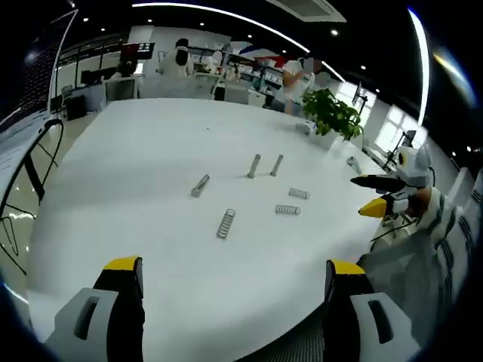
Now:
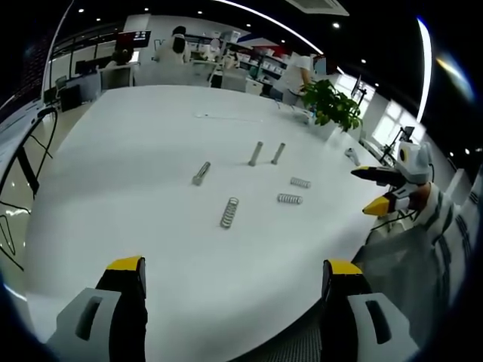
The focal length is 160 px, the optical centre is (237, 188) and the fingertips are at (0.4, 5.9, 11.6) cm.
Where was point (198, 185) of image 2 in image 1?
[196, 197]
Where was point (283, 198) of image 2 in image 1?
[280, 209]
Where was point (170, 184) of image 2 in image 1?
[169, 196]
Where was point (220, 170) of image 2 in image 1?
[219, 183]
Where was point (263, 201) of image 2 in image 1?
[261, 213]
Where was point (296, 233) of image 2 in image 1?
[293, 243]
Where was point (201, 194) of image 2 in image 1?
[200, 206]
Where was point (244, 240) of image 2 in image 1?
[240, 250]
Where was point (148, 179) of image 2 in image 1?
[148, 191]
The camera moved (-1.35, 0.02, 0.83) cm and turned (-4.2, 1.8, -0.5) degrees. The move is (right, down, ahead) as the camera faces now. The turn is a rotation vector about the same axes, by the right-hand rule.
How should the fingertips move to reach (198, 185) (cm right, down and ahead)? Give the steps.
In image 1: (196, 197)
Lens distortion: small
With the camera's turn undone = (196, 197) rotated by (4.2, -1.8, 0.5) degrees = (191, 185)
Parallax in x = 191 - 198 = -7 px, too small to triangulate
Estimated depth ≈ 27.2 cm
Right of the camera ≈ -6.9 cm
Down from the camera ≈ -0.5 cm
From the fingertips = (right, down, depth) - fingertips = (-6.9, -0.5, 27.2) - (0.4, 5.9, 11.6) = (-7.3, -6.4, 15.6) cm
Would closing now pinch that exact spot? no
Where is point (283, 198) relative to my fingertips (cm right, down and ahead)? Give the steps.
In image 1: (280, 209)
Lens distortion: small
With the camera's turn undone = (280, 209) rotated by (4.2, -1.8, 0.5) degrees = (274, 197)
Parallax in x = 274 - 283 = -9 px, too small to triangulate
Estimated depth ≈ 30.0 cm
Right of the camera ≈ 8.8 cm
Down from the camera ≈ 2.1 cm
From the fingertips = (right, down, depth) - fingertips = (8.8, 2.1, 30.0) - (0.4, 5.9, 11.6) = (8.4, -3.8, 18.4) cm
Would closing now pinch that exact spot? no
